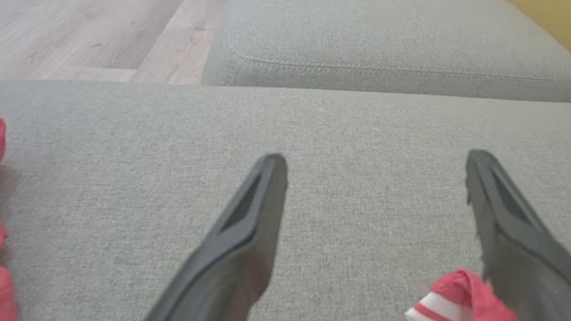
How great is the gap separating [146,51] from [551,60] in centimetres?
111.3

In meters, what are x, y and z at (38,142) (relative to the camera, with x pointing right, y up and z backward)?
(-0.166, 0.013, -0.342)

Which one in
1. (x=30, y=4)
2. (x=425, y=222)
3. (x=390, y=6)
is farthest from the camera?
(x=30, y=4)

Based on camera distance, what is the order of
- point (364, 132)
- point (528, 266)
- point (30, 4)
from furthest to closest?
point (30, 4) → point (364, 132) → point (528, 266)

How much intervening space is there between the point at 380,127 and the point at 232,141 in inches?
4.63

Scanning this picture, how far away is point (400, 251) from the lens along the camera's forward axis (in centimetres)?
24.9

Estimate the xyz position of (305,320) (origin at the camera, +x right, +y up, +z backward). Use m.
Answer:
(0.010, -0.075, -0.219)

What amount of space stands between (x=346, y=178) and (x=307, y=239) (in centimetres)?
6.2

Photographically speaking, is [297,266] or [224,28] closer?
[297,266]

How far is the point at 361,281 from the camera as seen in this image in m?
0.23

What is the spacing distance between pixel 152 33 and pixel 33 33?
32.3cm

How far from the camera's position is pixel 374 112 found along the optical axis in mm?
391

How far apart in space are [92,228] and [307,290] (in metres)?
0.12

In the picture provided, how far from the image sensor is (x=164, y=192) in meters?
0.29

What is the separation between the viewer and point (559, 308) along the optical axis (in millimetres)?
64

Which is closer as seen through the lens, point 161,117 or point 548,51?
point 161,117

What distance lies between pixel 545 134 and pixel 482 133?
59mm

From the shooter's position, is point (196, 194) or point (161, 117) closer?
point (196, 194)

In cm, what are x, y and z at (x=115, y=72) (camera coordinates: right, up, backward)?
(-43.6, 23.4, -127.1)

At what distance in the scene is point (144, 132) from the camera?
353 millimetres

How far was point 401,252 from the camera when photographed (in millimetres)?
248

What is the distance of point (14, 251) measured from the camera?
0.26 m

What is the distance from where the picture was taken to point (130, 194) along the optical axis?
29.3 centimetres
